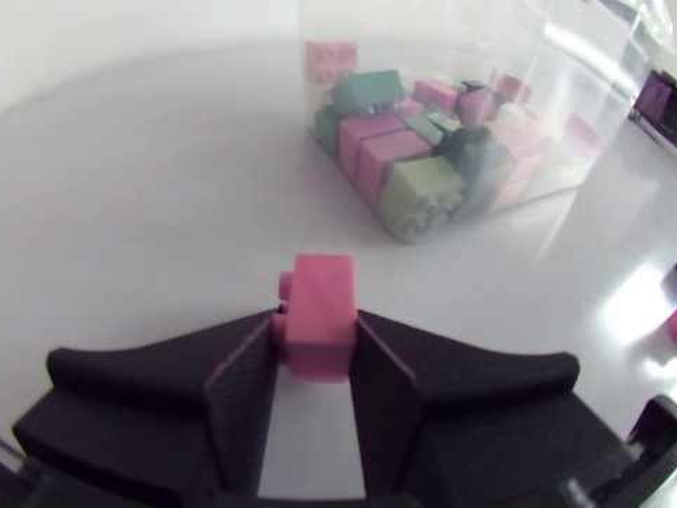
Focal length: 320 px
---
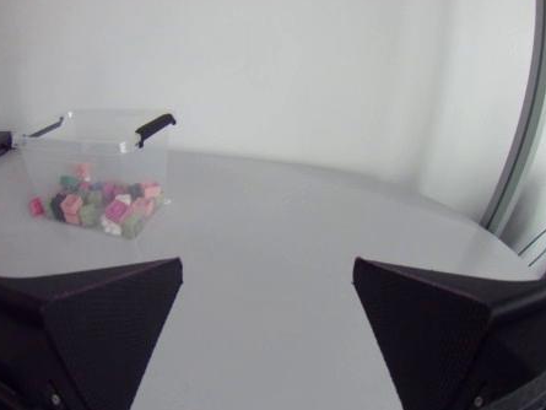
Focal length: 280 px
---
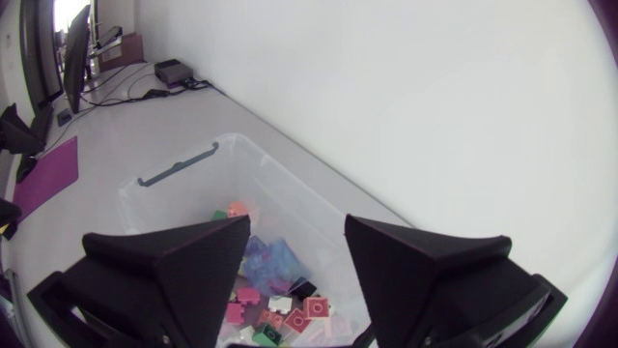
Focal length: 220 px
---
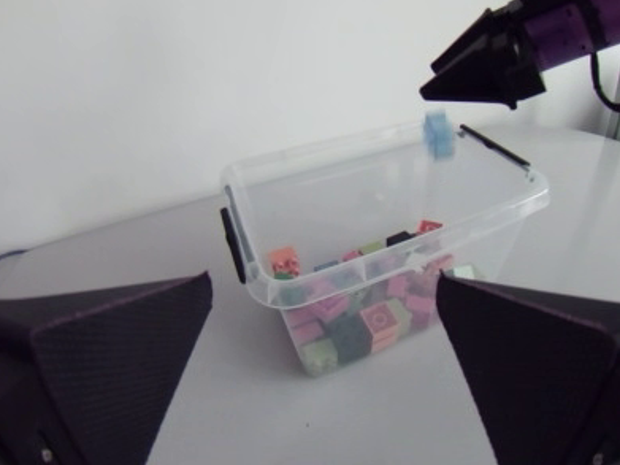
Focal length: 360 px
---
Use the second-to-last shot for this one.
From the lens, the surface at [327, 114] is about 49.6 centimetres away.
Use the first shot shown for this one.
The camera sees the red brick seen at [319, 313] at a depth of 9.1 centimetres.
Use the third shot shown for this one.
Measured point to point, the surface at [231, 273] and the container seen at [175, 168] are 20.9 centimetres apart.
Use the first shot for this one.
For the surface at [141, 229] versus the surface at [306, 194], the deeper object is the surface at [306, 194].
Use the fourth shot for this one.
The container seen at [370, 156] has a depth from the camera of 40.1 centimetres.
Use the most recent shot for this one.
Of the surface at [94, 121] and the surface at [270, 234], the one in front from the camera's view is the surface at [270, 234].
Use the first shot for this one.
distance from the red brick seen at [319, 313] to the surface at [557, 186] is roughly 23.0 centimetres
